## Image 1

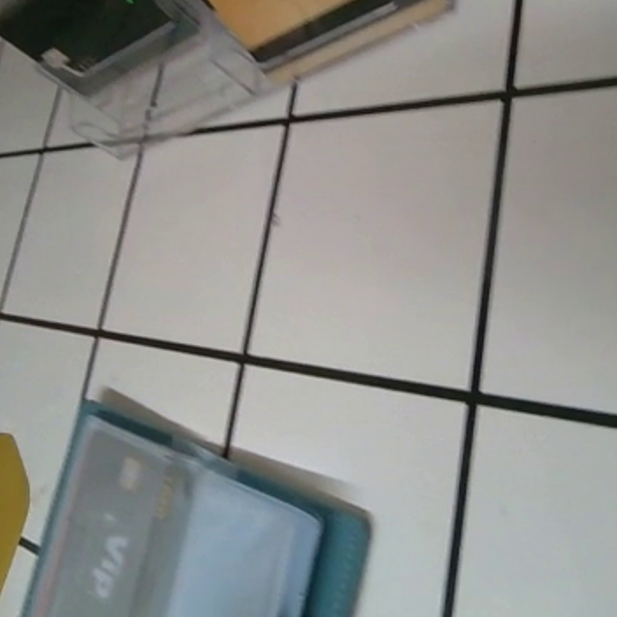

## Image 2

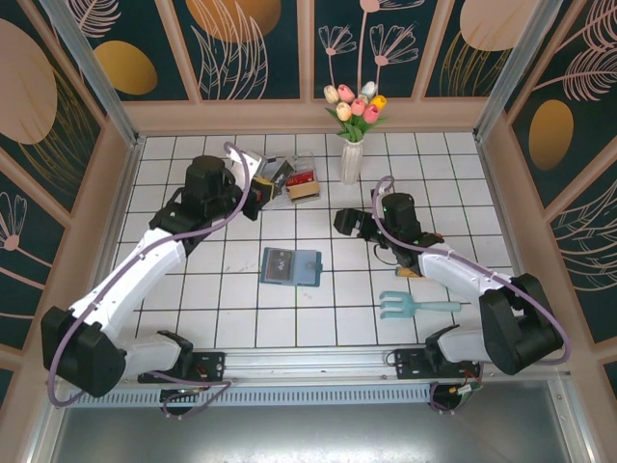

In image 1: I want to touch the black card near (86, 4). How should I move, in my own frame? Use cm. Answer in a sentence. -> The fingertips will meet the black card near (86, 4) after a gripper-frame move of 11.5 centimetres left, 1.9 centimetres up and 23.7 centimetres forward.
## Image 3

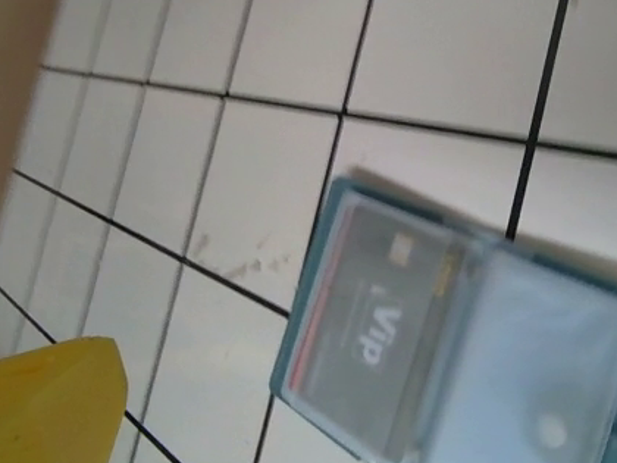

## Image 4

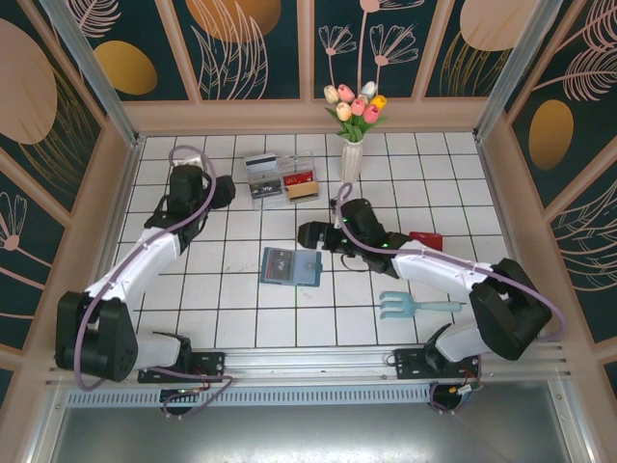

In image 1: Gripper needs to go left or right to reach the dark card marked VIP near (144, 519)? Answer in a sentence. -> To line up with the dark card marked VIP near (144, 519), the gripper must shift left.
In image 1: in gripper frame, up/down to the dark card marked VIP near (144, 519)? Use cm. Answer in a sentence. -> To bring the jaws onto the dark card marked VIP near (144, 519) vertically in the wrist view, the gripper should travel 14.9 centimetres down.
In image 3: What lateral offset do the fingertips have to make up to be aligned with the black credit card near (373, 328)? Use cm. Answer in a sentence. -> Centering the tool tip on the black credit card near (373, 328) calls for a sideways translation of 0.2 centimetres left.
